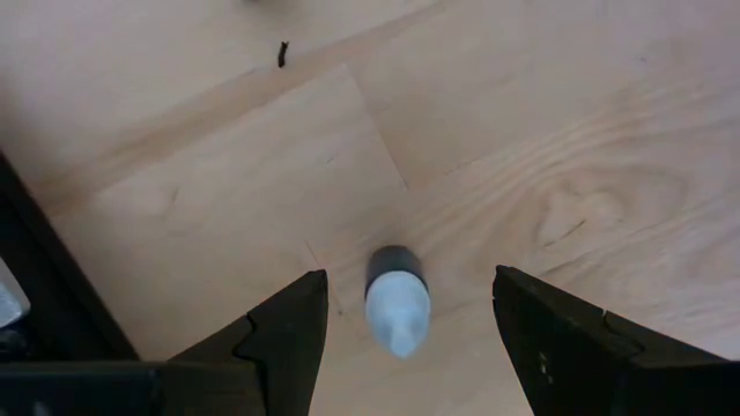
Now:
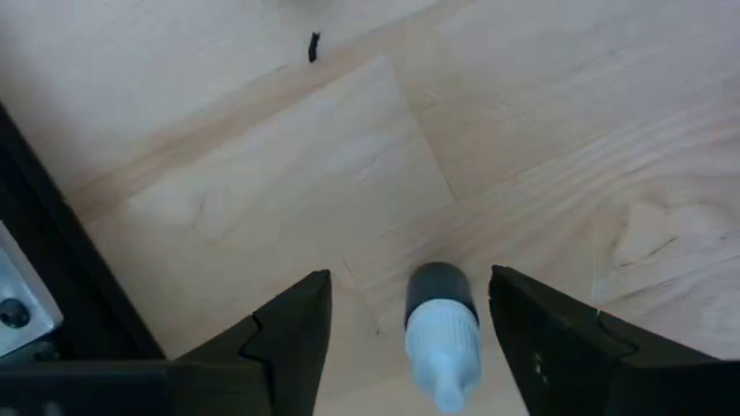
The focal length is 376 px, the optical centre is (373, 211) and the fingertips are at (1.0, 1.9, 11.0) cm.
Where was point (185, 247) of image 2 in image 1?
[155, 237]
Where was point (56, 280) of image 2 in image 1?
[23, 270]
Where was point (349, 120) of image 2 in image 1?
[314, 120]
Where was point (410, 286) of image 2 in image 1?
[369, 267]
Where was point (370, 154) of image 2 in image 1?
[332, 150]
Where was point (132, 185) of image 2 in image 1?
[102, 179]
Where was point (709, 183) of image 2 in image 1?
[609, 175]
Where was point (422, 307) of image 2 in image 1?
[380, 279]
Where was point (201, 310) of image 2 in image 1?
[169, 296]
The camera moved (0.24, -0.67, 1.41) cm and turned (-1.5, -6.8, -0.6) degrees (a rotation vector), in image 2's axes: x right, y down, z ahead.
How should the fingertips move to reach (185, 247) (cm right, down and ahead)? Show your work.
In image 1: (155, 237)
Lens distortion: small
Without the rotation = (155, 237) rotated by (1.5, 6.8, 0.6) degrees = (211, 224)
Shift in x = 211 - 185 = 26 px
Pixels from centre = 211 - 373 = -162 px
Depth = (focal length * move right - pixels from centre * move ahead) / shift = (376 * 0.24 - (-162) * 1.41) / 26 = (90.24 - (-228.42)) / 26 = 318.66 / 26 = 12.3 cm
Right of the camera = (x - centre x) * depth / focal length = (185 - 373) * 12.3 / 376 = -6.2 cm
Down from the camera = (y - centre y) * depth / focal length = (247 - 211) * 12.3 / 376 = 1.2 cm
Offset = (right, down, depth) - fingertips = (-6.2, 1.2, 12.3) - (1.0, 1.9, 11.0) = (-7.2, -0.7, 1.3) cm
Between the fingers? no
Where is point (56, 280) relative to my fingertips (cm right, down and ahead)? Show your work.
In image 1: (23, 270)
Lens distortion: small
Without the rotation = (23, 270) rotated by (1.5, 6.8, 0.6) degrees = (99, 252)
Shift in x = 99 - 56 = 43 px
Pixels from centre = 99 - 373 = -274 px
Depth = (focal length * move right - pixels from centre * move ahead) / shift = (376 * 0.24 - (-274) * 1.41) / 43 = (90.24 - (-386.34)) / 43 = 476.58 / 43 = 11.1 cm
Right of the camera ≈ -9.5 cm
Down from the camera ≈ 2.1 cm
Offset = (right, down, depth) - fingertips = (-9.5, 2.1, 11.1) - (1.0, 1.9, 11.0) = (-10.5, 0.2, 0.1) cm
Between the fingers? no
